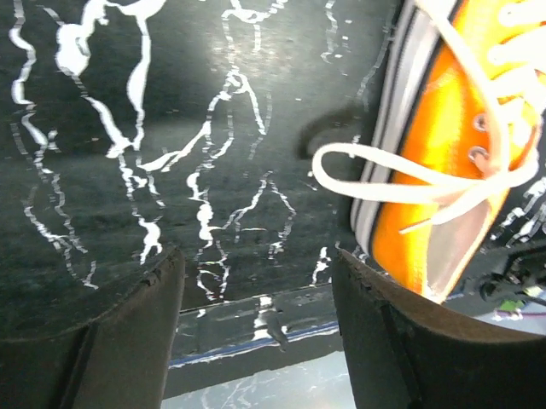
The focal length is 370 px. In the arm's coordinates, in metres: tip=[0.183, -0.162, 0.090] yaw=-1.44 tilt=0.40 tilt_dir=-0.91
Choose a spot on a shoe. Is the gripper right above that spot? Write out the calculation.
Shoe: at (483, 51)
Spot straight below the gripper: (211, 160)
Error right in the picture ≈ 0.128 m
Error up in the picture ≈ 0.057 m
Picture right, in the arm's axes = (cos(yaw), sin(yaw)) = (cos(-1.44), sin(-1.44)) = (0.130, -0.991)
Picture up, in the arm's axes = (-sin(yaw), cos(yaw)) = (0.991, 0.130)
Move = error right × picture right + error up × picture up = 0.128 × (0.130, -0.991) + 0.057 × (0.991, 0.130) = (0.073, -0.119) m
Target = tip + move = (0.183, -0.162) + (0.073, -0.119) = (0.256, -0.281) m
Length of the move = √(0.073² + (-0.119)²) = 0.140 m
Lined up (within 0.02 m)? 0.140 ≥ 0.02, so no
